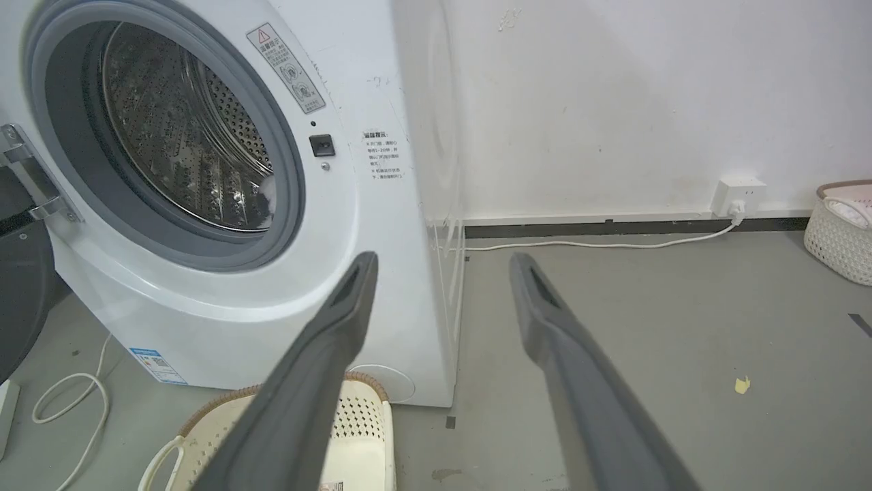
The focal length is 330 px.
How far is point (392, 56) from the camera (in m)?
0.27
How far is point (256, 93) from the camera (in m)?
0.32
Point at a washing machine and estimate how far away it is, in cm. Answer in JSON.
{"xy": [231, 138], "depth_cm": 63.0}
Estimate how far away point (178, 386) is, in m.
0.69
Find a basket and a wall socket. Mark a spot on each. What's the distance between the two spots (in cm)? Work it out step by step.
Basket: pixel (358, 461), depth ~ 52.5 cm
Wall socket: pixel (740, 188), depth ~ 78.3 cm
Difference across the image ~ 99.3 cm
Depth difference = 78.3 - 52.5 = 25.8 cm
Distance = sqrt(difference across the image**2 + depth difference**2) = sqrt(99.3**2 + 25.8**2) = 102.6 cm
